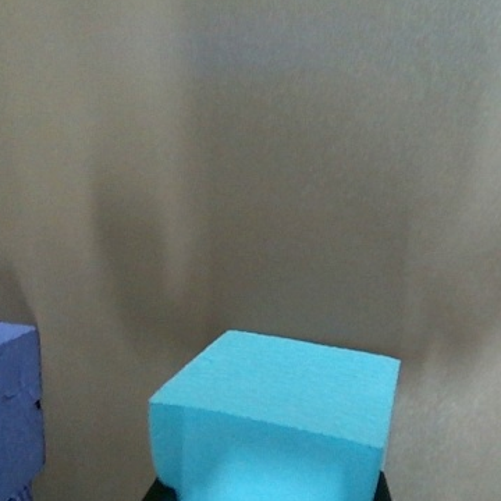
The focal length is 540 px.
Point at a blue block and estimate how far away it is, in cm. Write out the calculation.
Pixel: (269, 430)
Edges: (156, 464), (370, 500)
Apparent span = sqrt((370 - 156)^2 + (500 - 464)^2) = 217 px
Real span: about 5.4 cm
Distance = focal length * real span / apparent span = 540 * 5.4 / 217 = 13.4 cm
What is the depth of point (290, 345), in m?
0.179
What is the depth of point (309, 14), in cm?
15.8
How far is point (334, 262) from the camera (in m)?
0.176
